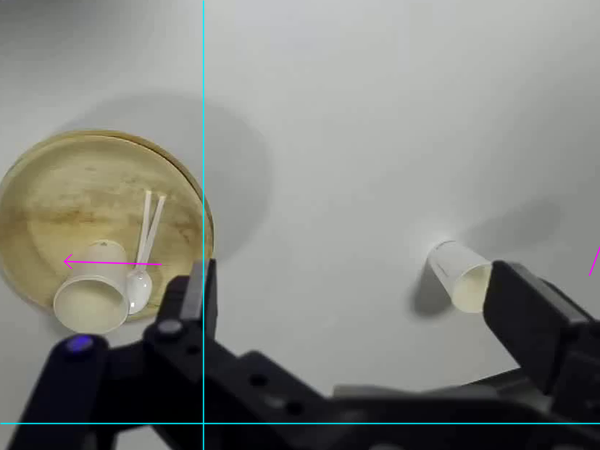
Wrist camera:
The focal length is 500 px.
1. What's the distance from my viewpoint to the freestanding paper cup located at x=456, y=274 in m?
0.685
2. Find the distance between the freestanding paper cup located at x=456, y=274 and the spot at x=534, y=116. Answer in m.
0.231
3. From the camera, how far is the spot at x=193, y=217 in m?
0.571
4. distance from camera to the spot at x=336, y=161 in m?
0.641
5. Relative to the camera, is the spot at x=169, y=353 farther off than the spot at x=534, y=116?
nope
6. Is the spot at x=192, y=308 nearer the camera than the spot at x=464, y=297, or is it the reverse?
spot at x=192, y=308
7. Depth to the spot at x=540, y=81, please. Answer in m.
0.662
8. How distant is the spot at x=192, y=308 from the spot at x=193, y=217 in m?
0.459
